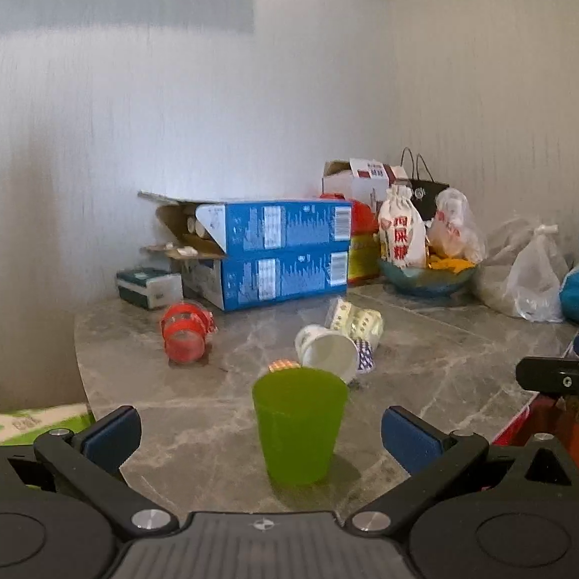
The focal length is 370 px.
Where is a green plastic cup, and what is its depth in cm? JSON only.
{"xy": [294, 396], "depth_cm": 29.1}
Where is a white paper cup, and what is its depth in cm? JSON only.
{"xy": [322, 349], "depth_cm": 42.2}
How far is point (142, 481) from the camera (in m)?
0.294
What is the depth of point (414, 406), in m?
0.389
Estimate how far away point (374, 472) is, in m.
0.299
